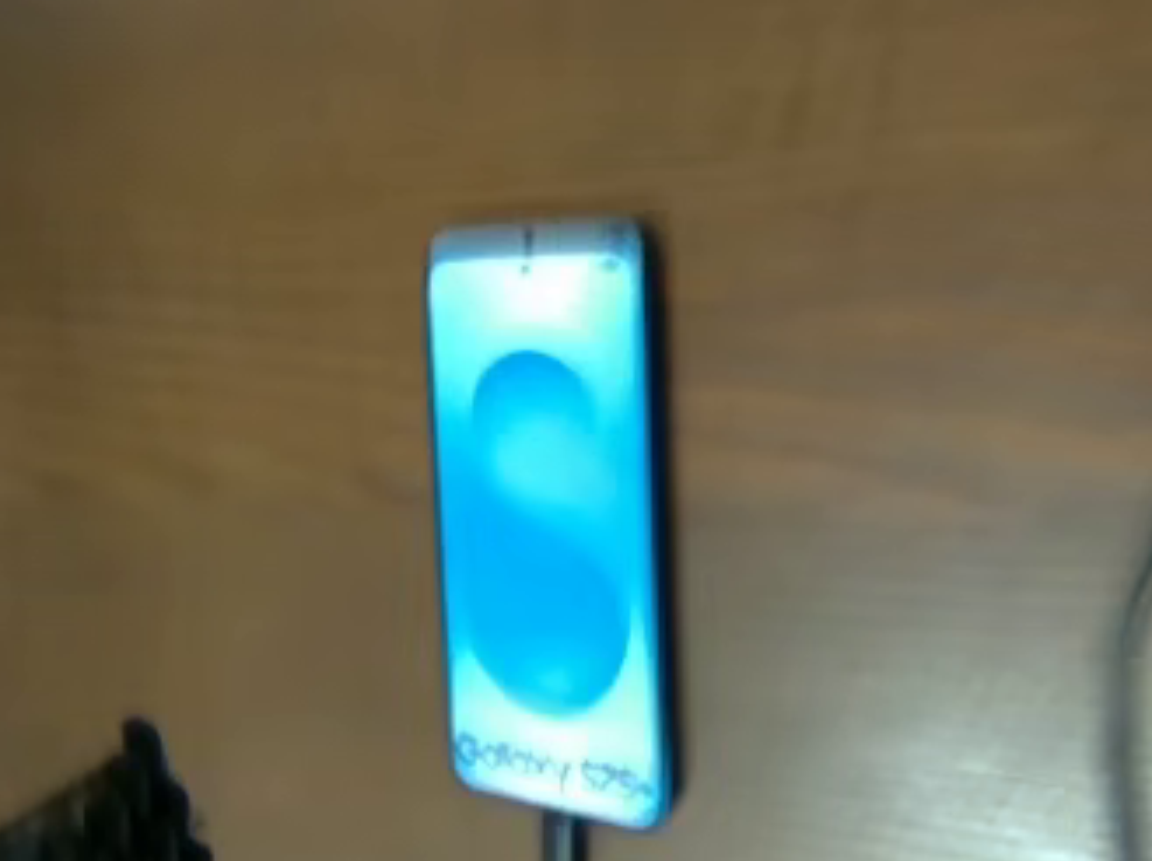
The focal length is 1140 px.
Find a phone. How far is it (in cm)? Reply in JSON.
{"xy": [537, 288], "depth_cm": 30.6}
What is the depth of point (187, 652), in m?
0.40
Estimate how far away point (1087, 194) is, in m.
0.25
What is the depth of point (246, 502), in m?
0.38
